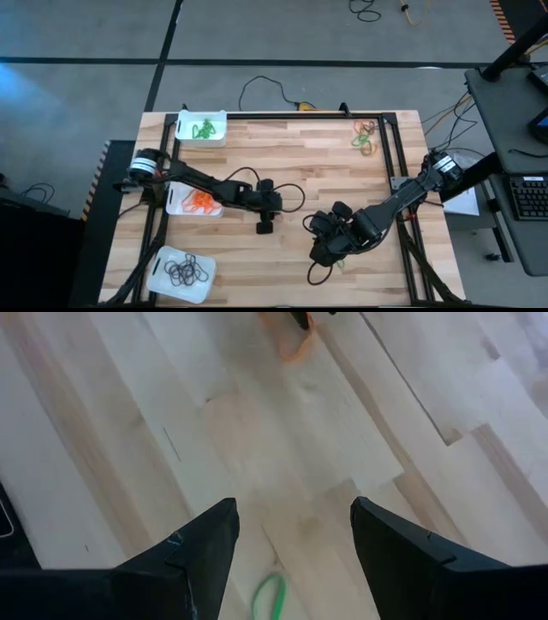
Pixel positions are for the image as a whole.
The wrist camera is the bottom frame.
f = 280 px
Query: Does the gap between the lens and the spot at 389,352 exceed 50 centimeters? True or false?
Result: false
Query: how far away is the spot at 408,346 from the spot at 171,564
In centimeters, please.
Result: approximately 27.5 centimeters
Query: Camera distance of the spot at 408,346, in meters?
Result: approximately 0.252 meters
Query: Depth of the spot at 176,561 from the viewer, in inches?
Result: approximately 2.4 inches
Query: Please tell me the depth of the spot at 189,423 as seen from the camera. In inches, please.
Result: approximately 9.9 inches
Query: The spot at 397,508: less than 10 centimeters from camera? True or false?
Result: false
